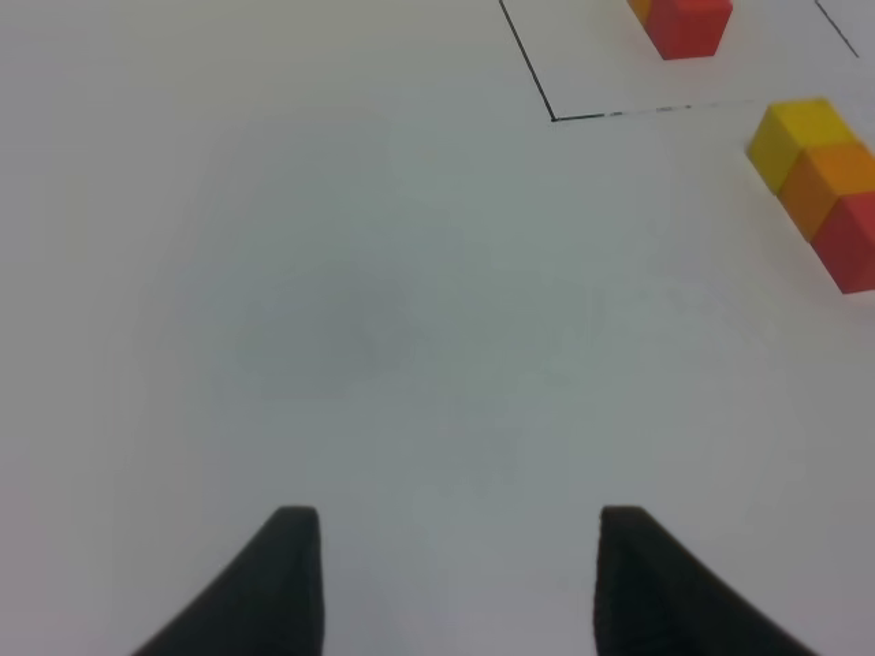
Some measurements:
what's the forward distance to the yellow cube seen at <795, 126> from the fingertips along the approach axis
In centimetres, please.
39.9
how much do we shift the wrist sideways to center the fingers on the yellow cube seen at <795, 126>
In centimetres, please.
right by 20.6
